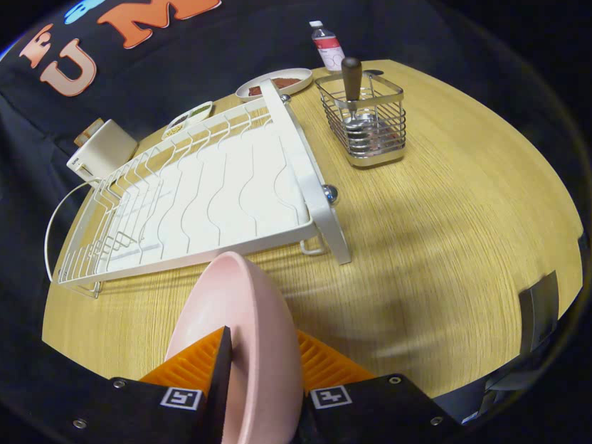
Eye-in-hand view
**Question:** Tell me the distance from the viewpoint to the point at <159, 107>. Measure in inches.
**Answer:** 23.4 inches from the camera.

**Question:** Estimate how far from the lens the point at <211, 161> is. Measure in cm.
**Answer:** I'd say 33.9 centimetres.

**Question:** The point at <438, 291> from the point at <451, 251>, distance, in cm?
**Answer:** They're about 4.1 centimetres apart.

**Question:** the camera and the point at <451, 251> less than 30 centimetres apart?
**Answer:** Yes

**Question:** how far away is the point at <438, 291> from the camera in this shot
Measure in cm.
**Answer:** Somewhere near 15.5 centimetres.

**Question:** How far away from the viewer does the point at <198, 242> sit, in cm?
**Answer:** I'd estimate 24.8 centimetres.

